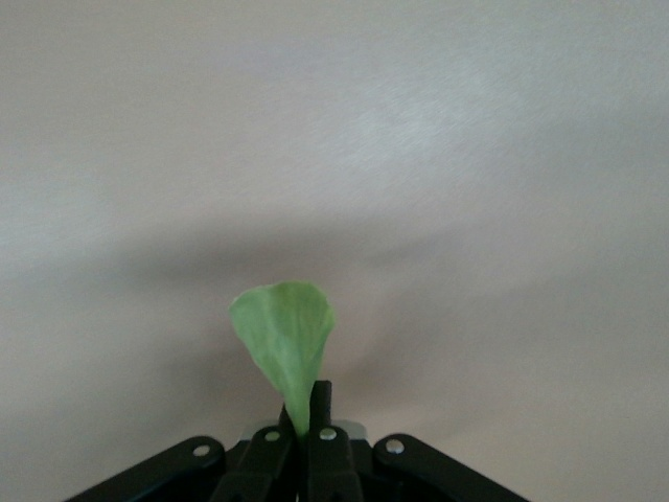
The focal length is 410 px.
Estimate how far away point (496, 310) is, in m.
0.211
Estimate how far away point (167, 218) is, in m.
0.203
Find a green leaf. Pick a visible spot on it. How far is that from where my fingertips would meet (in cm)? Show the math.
Where the fingertips would meet: pixel (310, 399), depth ≈ 16.4 cm
Green leaf: pixel (284, 319), depth ≈ 13.9 cm
Ahead = object depth - fingertip depth = 13.9 - 16.4 = -2.5 cm
Right of the fingertips ≈ -0.7 cm
Down from the fingertips ≈ -3.7 cm
Distance = √(ahead² + right² + down²) = √((-2.5)² + (-0.7)² + (-3.7)²) = 4.5 cm
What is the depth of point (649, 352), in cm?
21.4
